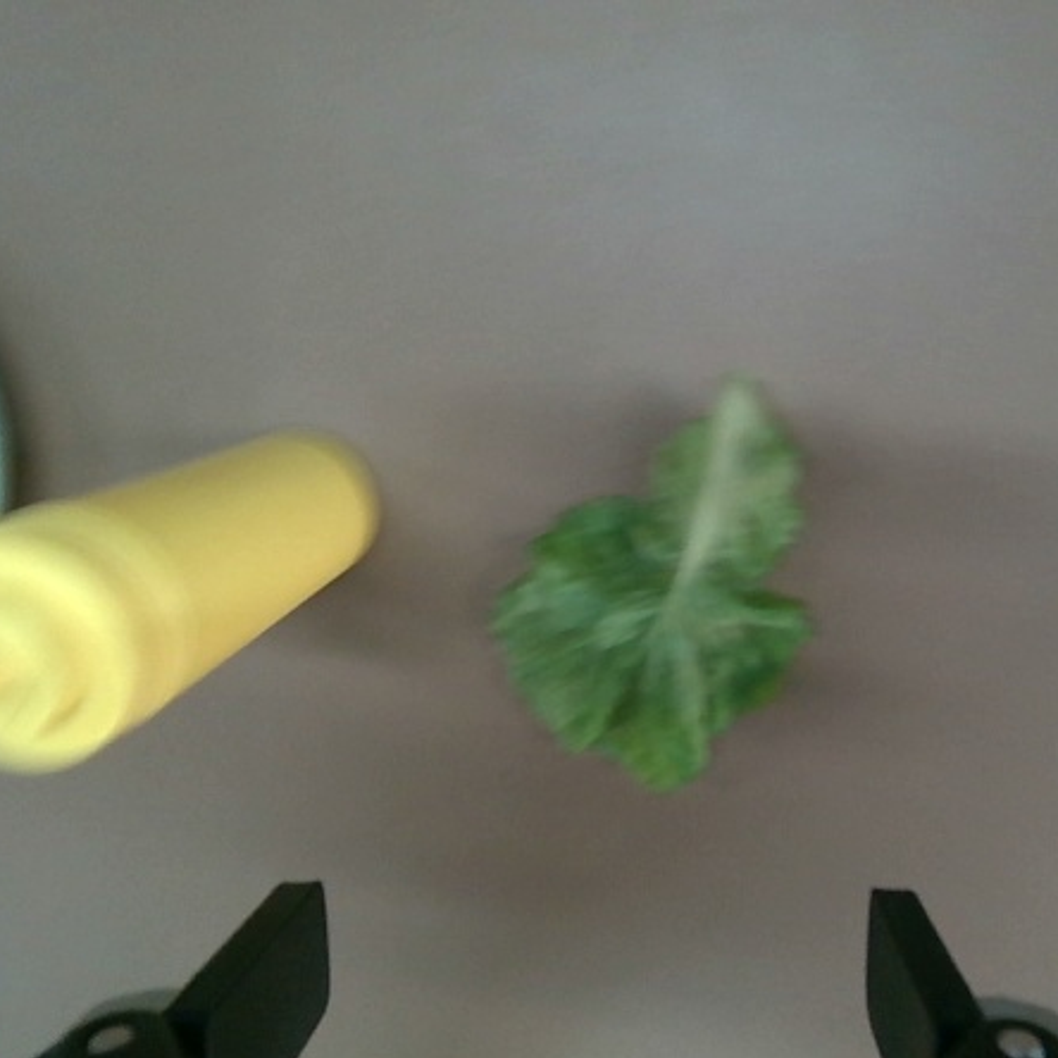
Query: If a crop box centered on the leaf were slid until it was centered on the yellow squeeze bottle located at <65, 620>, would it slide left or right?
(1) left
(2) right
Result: 1
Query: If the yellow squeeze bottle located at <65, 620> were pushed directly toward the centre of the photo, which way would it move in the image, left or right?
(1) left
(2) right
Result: 2
